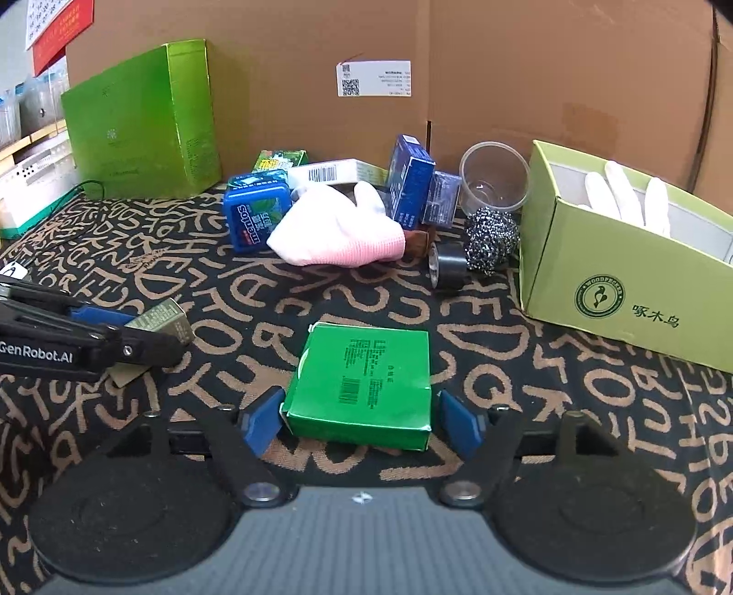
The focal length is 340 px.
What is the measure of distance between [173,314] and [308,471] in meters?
0.12

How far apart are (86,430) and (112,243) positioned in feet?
0.83

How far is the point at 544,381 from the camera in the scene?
0.17 m

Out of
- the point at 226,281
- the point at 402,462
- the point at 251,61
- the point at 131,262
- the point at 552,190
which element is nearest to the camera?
the point at 402,462

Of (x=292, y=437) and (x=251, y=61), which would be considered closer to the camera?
(x=292, y=437)

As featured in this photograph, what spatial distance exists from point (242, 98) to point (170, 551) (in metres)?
0.45

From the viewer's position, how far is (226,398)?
16.8 centimetres

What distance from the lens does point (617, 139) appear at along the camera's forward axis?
256 millimetres

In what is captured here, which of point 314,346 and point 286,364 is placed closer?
point 314,346

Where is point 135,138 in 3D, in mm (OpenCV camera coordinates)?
(-298, -227, 337)

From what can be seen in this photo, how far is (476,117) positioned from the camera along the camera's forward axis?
300 millimetres

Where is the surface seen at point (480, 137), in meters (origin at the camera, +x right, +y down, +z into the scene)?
(0.128, -0.184, 0.313)

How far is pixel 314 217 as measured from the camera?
21.5cm

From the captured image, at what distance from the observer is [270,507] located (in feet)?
0.17

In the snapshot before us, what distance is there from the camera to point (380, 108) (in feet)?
1.05

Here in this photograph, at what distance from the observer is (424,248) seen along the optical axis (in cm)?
26.5

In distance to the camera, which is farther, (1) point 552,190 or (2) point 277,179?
(2) point 277,179

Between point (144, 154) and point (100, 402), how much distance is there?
35.3 cm

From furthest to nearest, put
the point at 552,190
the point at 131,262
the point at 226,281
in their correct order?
the point at 131,262, the point at 226,281, the point at 552,190

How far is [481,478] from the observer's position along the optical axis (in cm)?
5.9

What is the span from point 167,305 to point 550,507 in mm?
214

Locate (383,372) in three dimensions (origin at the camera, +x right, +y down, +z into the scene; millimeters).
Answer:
(10, 26, 143)

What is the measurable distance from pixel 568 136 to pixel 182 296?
1.308 ft
